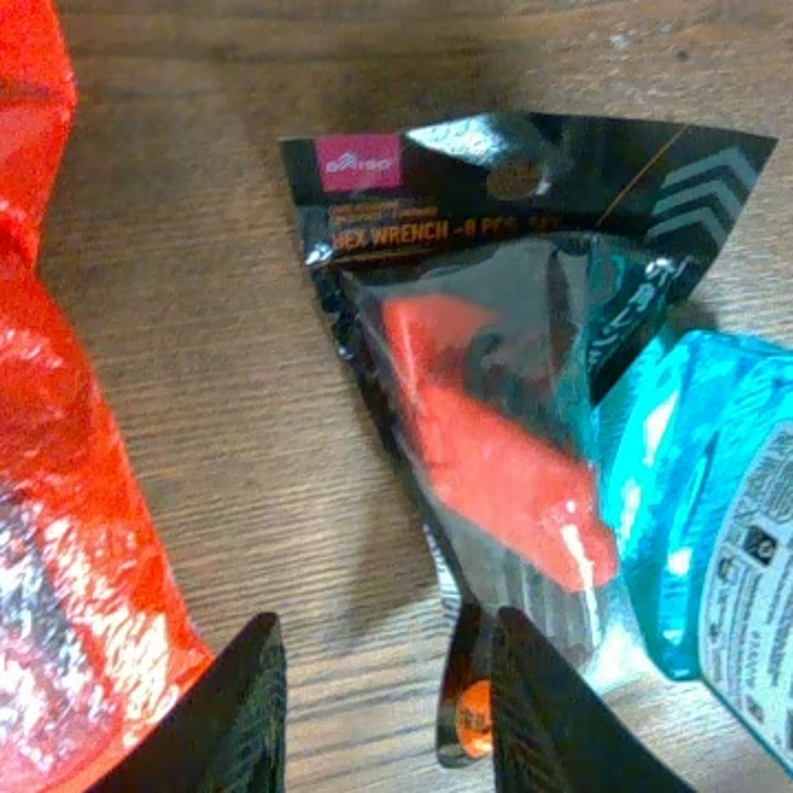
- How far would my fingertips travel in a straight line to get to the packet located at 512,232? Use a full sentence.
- The distance separating the packet located at 512,232 from the fingertips is 7.9 cm.
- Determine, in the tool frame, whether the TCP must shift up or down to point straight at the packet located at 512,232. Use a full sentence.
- In the gripper's own frame, the vertical direction toward the packet located at 512,232 is up.
